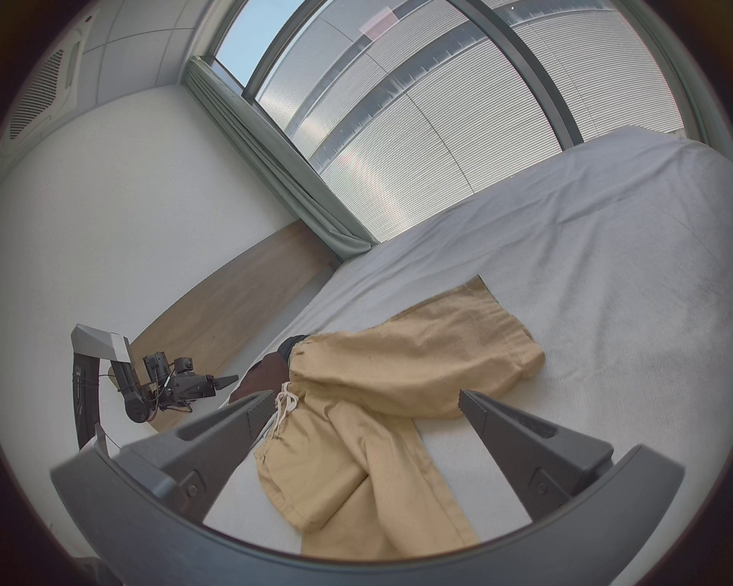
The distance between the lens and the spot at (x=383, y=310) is 48.1 cm.
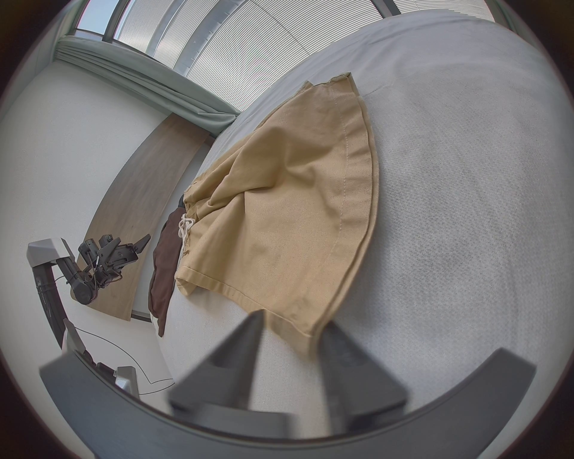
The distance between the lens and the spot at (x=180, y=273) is 14.3 cm.
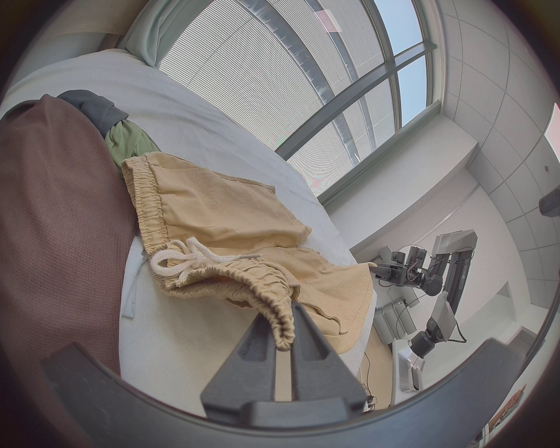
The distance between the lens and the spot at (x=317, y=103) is 114.9 cm.
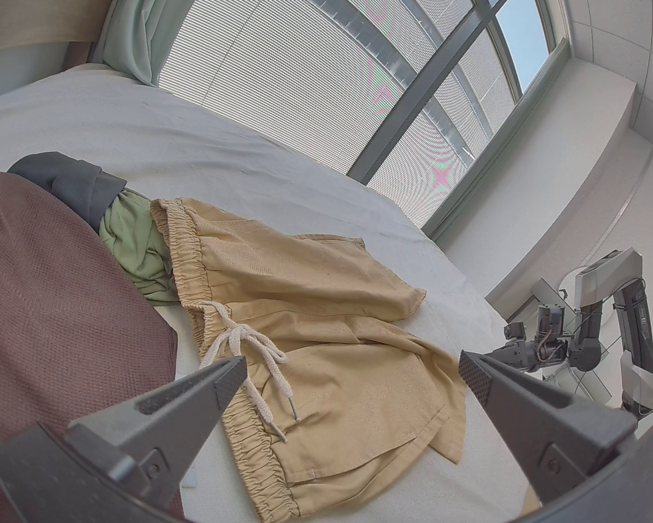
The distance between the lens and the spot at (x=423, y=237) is 123.1 cm.
